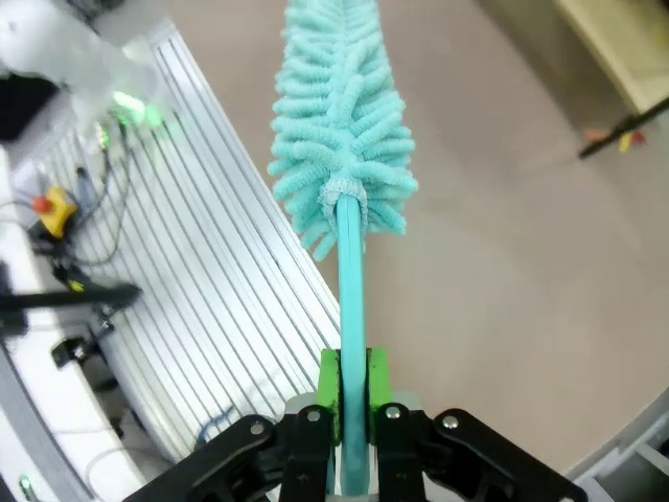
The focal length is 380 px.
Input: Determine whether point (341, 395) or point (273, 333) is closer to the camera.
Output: point (341, 395)
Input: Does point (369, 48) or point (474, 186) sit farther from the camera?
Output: point (474, 186)
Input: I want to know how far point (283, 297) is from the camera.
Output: 0.618 m
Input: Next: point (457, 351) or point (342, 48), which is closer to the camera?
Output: point (342, 48)
